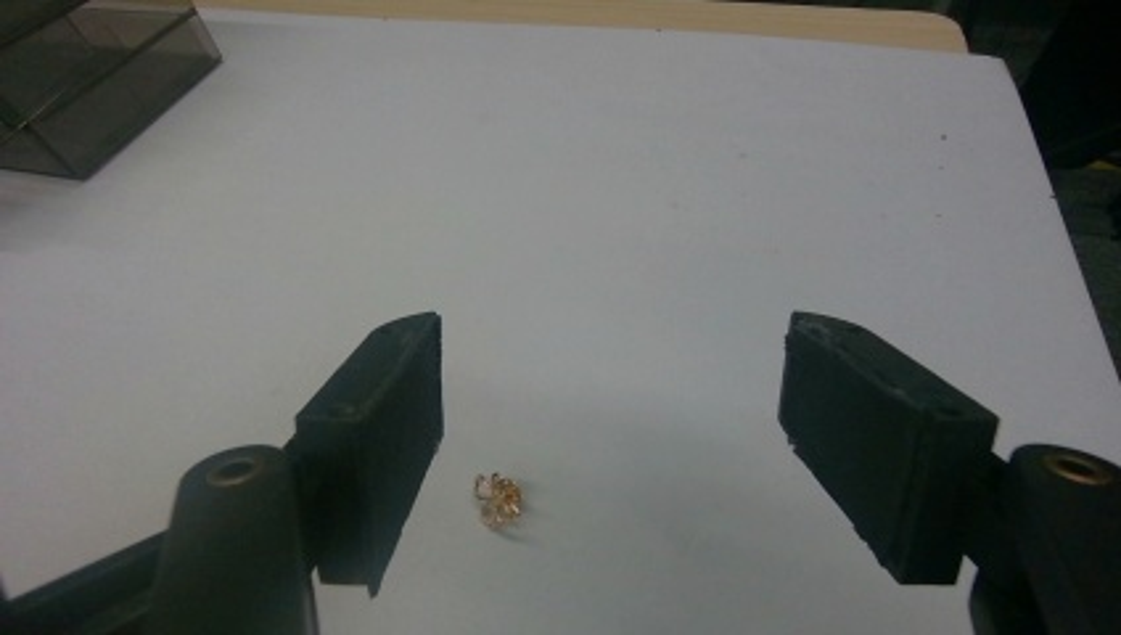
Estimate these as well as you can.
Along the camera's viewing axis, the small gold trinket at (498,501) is 19 cm out.
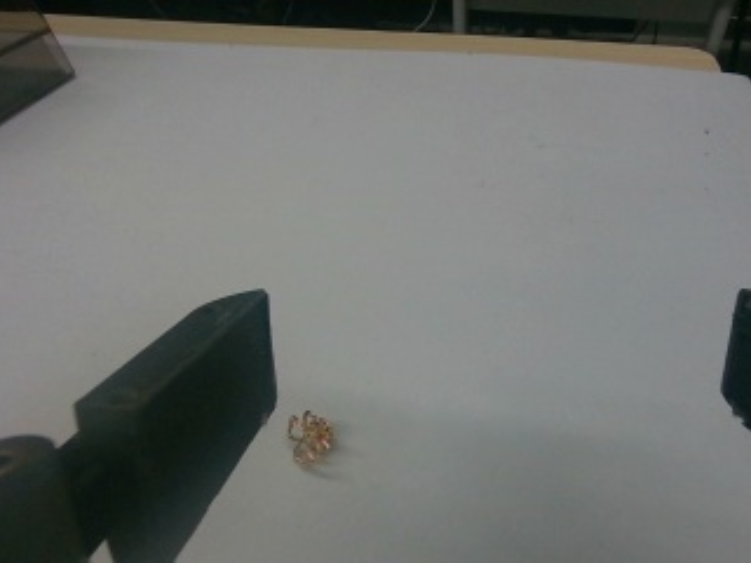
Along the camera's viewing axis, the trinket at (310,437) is 17 cm out.
